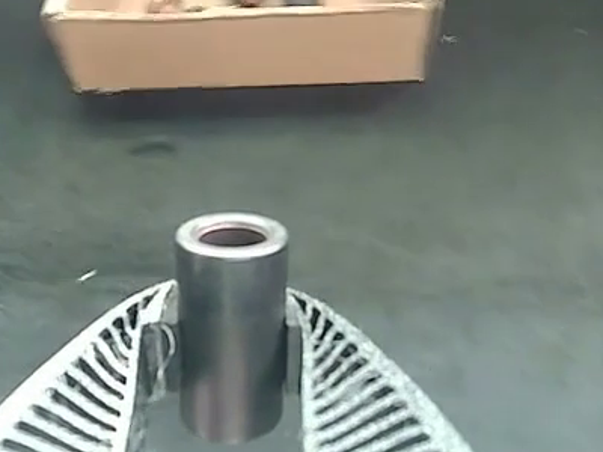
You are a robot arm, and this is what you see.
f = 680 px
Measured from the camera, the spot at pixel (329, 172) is 27.6 cm away.
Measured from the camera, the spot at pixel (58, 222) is 26.9 cm away.
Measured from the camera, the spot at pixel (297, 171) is 27.8 cm away.
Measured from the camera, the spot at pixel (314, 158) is 28.1 cm away.
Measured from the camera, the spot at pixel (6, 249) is 26.2 cm away.
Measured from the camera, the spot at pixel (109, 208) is 27.2 cm away.
